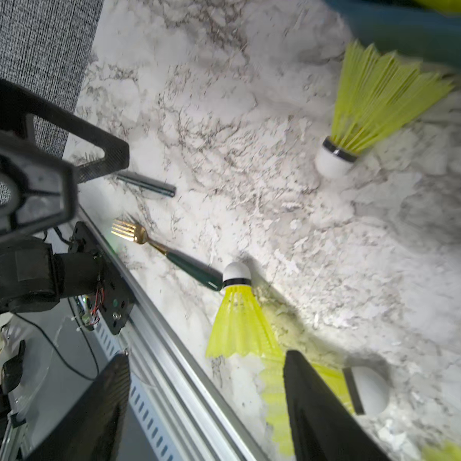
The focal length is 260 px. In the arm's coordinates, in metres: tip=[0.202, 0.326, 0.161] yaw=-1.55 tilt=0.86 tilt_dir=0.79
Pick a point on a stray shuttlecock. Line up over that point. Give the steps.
Stray shuttlecock: at (358, 386)
Going straight down, the gripper lands at: (321, 308)
Error right in the image: about 0.028 m
Error up in the image: about -0.042 m
Image right, in the arm's axes = (cos(yaw), sin(yaw)) = (cos(-1.55), sin(-1.55)) = (0.021, -1.000)
Image up, in the arm's axes = (-sin(yaw), cos(yaw)) = (1.000, 0.021)
Move = error right * image right + error up * image up = 0.028 * (0.021, -1.000) + (-0.042) * (1.000, 0.021) = (-0.041, -0.029) m
New position = tip + move = (0.202, 0.326) + (-0.041, -0.029) = (0.161, 0.297) m
Distance to move = sqrt((-0.041)^2 + (-0.029)^2) = 0.050 m
Lined up already (within 0.02 m)? 0.050 >= 0.02, so no
